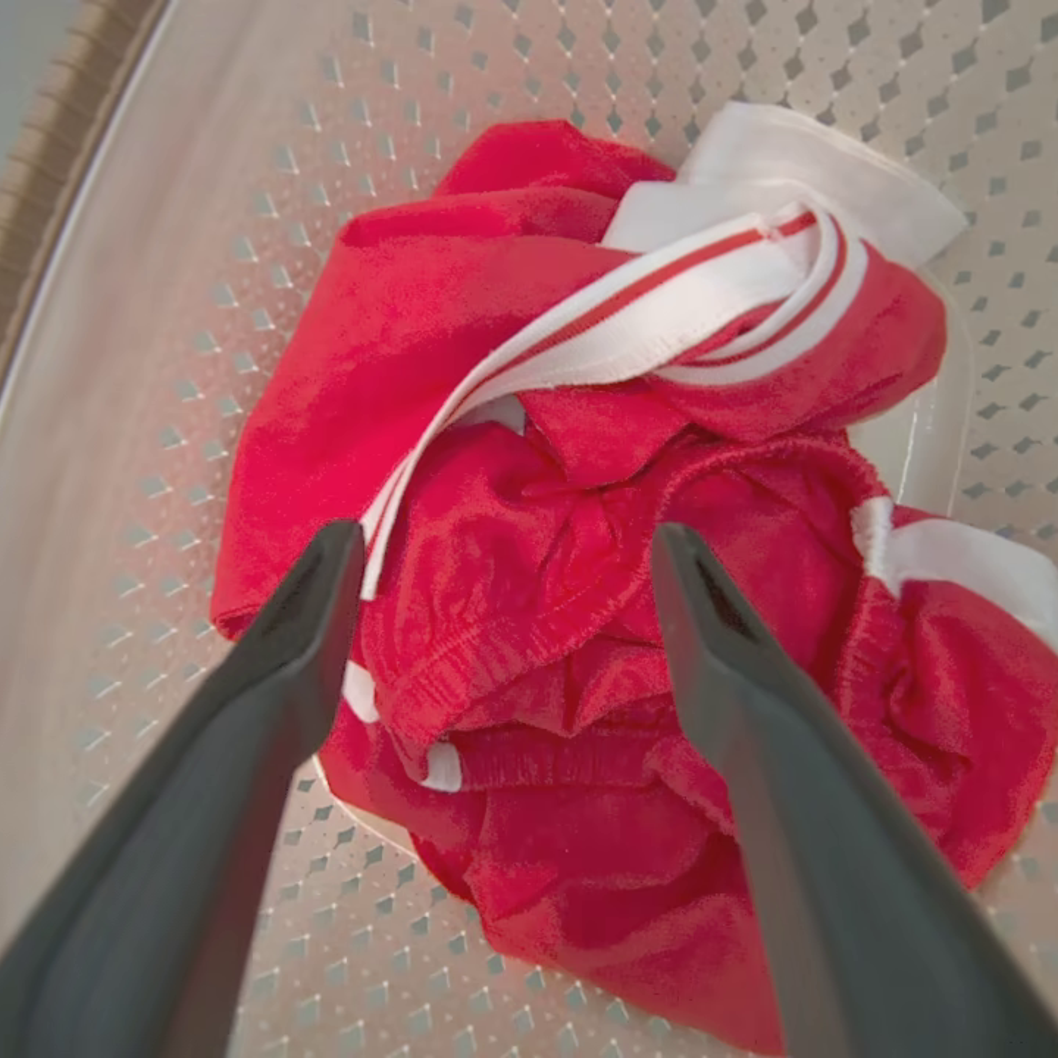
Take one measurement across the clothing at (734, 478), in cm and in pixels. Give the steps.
True size ≈ 19.1 cm
Edges: (403, 823), (922, 284)
Apparent size = √((922 − 403)² + (823 − 284)²) = 748 px
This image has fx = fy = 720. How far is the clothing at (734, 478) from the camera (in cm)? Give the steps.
Depth = focal length × true size / apparent size = 720 × 19.1 / 748 = 18.4 cm
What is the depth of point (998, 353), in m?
0.183
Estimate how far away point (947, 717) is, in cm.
15.2
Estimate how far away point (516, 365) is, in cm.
17.1
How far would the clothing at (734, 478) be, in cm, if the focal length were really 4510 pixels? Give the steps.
Depth = focal length × true size / apparent size = 4510 × 19.1 / 748 = 115.2 cm
